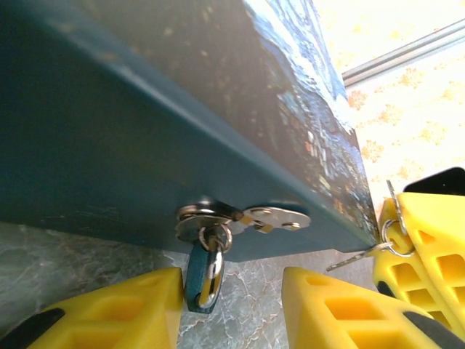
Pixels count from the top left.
Query: How far across, left or right, is the box near <145, 145> from the jaws, in mm? No need to be exact. Spell it out.
Result: Left thirteen millimetres
Query: Are the gripper fingertips closer than 80 millimetres to the small silver metal hasp near <254, 218>? (yes/no)
Result: Yes
Query: Looking at the wrist camera feed, what's the up/down separation between the box near <145, 145> and the gripper's pointing line, in mm? No need to be exact. Spell it out.
Result: Up fifty-seven millimetres
